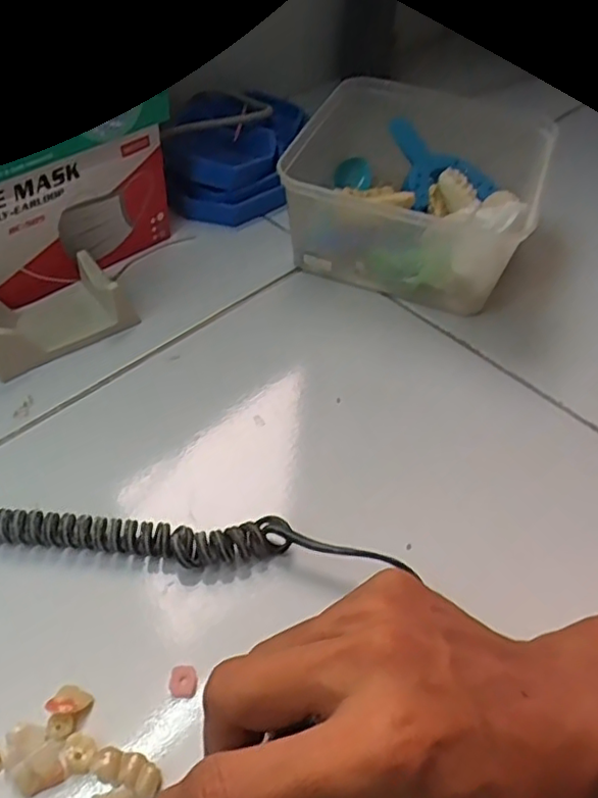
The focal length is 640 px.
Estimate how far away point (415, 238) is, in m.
0.400
